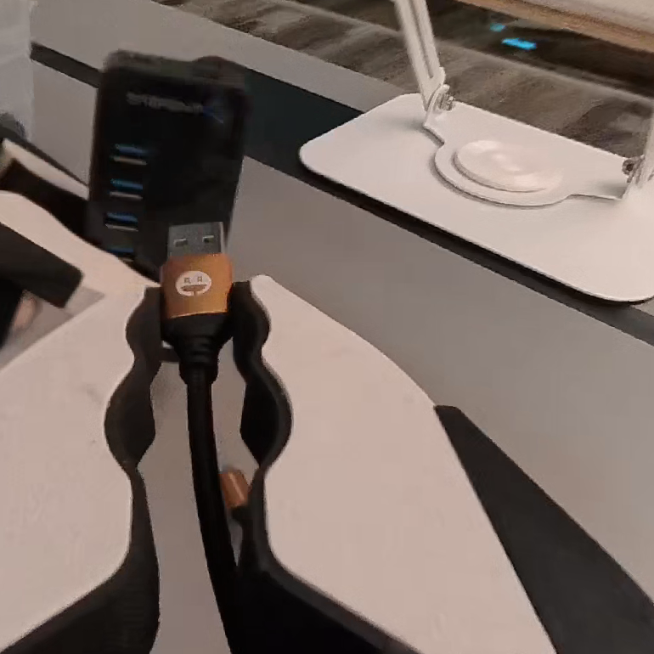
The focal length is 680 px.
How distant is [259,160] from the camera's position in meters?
0.45

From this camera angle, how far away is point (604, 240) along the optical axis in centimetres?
42.0

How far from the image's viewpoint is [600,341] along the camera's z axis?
13.94 inches

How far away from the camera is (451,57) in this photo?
2828 millimetres

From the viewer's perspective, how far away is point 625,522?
0.27 m
